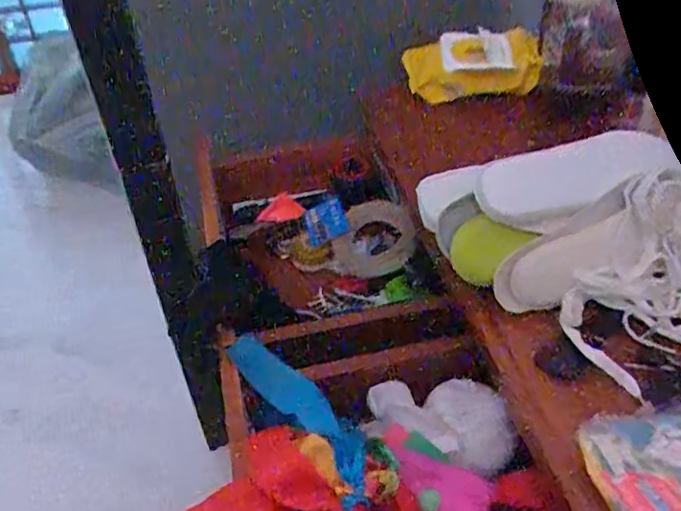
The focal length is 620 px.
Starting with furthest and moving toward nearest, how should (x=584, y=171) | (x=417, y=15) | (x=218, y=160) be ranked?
(x=417, y=15), (x=584, y=171), (x=218, y=160)

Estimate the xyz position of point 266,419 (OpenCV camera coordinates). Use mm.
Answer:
(-67, 149, 565)

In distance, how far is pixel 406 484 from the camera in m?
0.471

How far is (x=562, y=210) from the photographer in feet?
1.801

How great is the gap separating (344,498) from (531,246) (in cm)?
26.5

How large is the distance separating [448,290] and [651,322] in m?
0.173

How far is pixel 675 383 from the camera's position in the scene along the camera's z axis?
495 mm

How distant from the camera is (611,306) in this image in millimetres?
537

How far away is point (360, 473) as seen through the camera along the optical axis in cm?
47.4

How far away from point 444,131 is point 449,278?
1.076 ft

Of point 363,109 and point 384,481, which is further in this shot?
point 363,109

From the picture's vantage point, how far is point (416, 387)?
1.972ft

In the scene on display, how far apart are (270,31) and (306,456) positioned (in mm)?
325

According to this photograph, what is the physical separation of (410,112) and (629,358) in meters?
0.439

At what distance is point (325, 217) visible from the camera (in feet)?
2.705

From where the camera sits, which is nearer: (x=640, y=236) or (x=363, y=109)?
(x=640, y=236)

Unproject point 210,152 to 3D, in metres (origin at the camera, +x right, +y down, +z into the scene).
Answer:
(-0.087, -0.069, 0.417)

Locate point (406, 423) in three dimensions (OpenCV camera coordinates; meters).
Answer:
(0.061, 0.154, 0.571)

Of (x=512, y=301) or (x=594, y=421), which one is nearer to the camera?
(x=594, y=421)

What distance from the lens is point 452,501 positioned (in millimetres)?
475

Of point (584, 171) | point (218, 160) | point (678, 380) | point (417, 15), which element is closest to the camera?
point (218, 160)

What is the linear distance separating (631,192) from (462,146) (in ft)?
1.152

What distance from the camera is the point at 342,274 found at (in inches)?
31.01
